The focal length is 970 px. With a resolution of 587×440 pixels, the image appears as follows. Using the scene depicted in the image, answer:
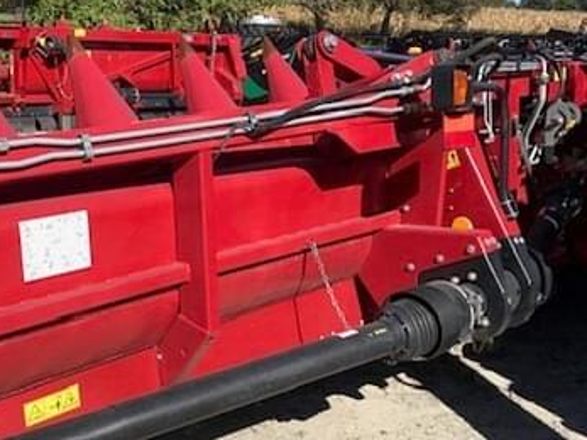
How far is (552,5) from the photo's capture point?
259ft

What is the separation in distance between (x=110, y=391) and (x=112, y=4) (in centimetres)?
1005

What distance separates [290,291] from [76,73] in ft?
3.82

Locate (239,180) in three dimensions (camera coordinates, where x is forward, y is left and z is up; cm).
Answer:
(315, 18, 13)

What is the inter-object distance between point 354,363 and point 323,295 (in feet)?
2.80

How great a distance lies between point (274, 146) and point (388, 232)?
0.68 metres

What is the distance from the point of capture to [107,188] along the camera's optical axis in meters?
2.75

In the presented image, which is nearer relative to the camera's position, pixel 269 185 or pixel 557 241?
pixel 269 185

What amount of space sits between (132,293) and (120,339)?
0.67ft

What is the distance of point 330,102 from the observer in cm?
303

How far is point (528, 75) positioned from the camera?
3.87 m

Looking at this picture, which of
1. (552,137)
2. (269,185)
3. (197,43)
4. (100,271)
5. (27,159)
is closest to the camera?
(27,159)

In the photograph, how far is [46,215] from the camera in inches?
101

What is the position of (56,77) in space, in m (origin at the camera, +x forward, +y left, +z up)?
(6.48, 1.60, 0.97)

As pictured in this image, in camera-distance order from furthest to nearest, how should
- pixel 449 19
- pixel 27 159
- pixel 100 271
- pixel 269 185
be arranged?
pixel 449 19
pixel 269 185
pixel 100 271
pixel 27 159

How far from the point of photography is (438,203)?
3518 millimetres

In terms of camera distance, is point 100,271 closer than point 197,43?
Yes

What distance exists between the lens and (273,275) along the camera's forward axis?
3.37 metres

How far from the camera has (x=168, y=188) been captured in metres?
2.88

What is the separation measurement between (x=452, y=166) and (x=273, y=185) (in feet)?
2.15

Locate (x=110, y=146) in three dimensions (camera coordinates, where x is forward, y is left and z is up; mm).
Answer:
(2443, 463, 187)

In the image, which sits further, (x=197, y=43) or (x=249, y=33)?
(x=249, y=33)

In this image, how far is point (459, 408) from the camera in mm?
4115
